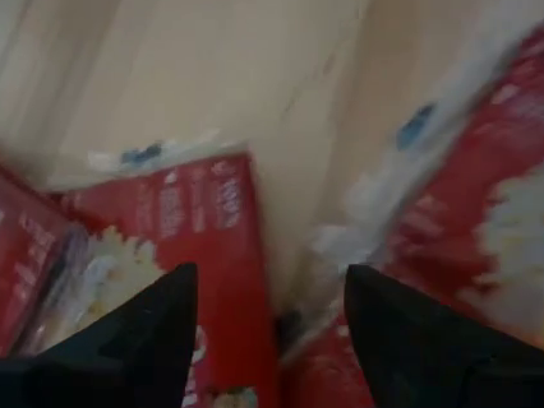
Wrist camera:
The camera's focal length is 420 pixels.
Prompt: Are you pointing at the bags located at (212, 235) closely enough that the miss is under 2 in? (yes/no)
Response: Yes.

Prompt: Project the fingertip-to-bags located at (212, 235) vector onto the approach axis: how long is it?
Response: 1.2 in.

